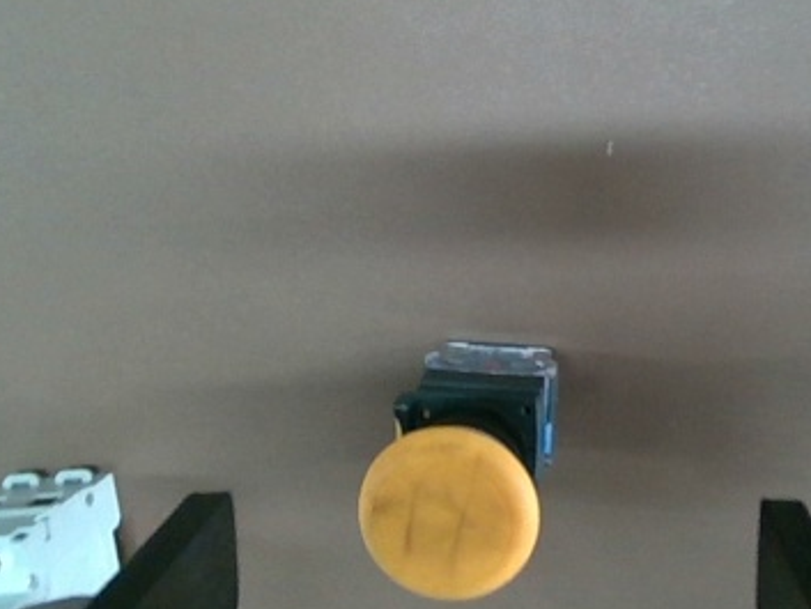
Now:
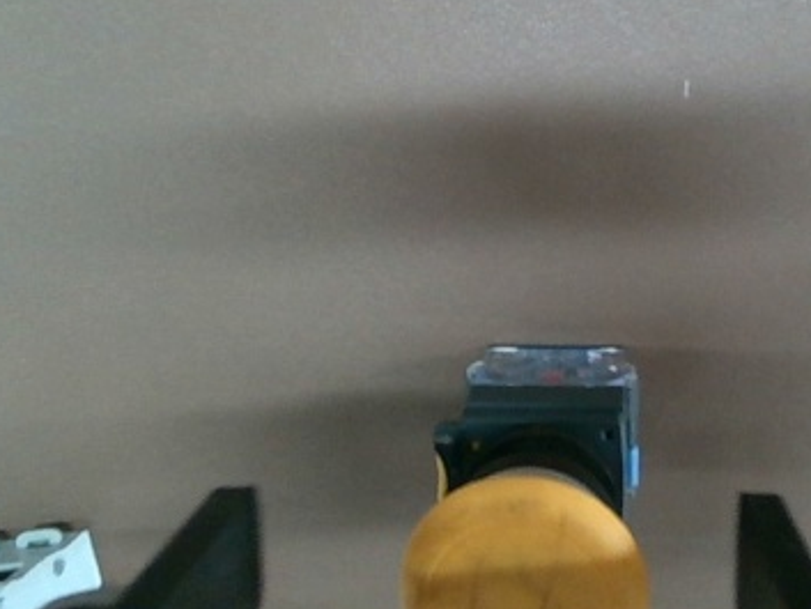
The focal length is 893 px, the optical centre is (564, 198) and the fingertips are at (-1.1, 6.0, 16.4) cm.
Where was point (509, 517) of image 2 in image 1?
[440, 455]
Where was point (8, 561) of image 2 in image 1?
[49, 492]
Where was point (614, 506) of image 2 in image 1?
[522, 459]
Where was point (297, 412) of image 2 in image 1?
[289, 386]
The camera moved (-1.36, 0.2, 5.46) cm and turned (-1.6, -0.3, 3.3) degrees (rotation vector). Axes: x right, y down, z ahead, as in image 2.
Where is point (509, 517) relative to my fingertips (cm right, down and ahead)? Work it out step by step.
Match in image 1: (440, 455)
Lens distortion: small
Without the rotation = (440, 455) rotated by (1.6, 0.3, -3.3) degrees = (460, 435)
Parallax in y = 435 - 517 = -82 px
Pixels from centre = 435 - 198 = 237 px
Depth = (focal length * move down - pixels from centre * move ahead) / parallax = (893 * 0.2 - 237 * 5.46) / (-82) = (178.6 - 1294.02) / (-82) = -1115.42 / (-82) = 13.6 cm
Right of the camera = (x - centre x) * depth / focal length = (509 - 564) * 13.6 / 893 = -0.8 cm
Down from the camera = (y - centre y) * depth / focal length = (517 - 198) * 13.6 / 893 = 4.9 cm
Offset = (right, down, depth) - fingertips = (-0.8, 4.9, 13.6) - (-1.1, 6.0, 16.4) = (0.3, -1.1, -2.8) cm
Would closing now pinch that exact spot? maybe
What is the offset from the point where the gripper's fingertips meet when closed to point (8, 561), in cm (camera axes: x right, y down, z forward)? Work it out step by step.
Match in image 1: (49, 492)
Lens distortion: small
Without the rotation = (49, 492) rotated by (1.6, 0.3, -3.3) degrees = (77, 492)
Parallax in x = 77 - 8 = 69 px
Pixels from centre = 77 - 564 = -487 px
Depth = (focal length * move right - pixels from centre * move ahead) / parallax = (893 * (-1.36) - (-487) * 5.46) / 69 = (-1214.48 - (-2659.02)) / 69 = 1444.54 / 69 = 20.9 cm
Right of the camera ≈ -13.2 cm
Down from the camera ≈ 8.7 cm
Offset = (right, down, depth) - fingertips = (-13.2, 8.7, 20.9) - (-1.1, 6.0, 16.4) = (-12.1, 2.7, 4.5) cm
Would closing now pinch that exact spot? no
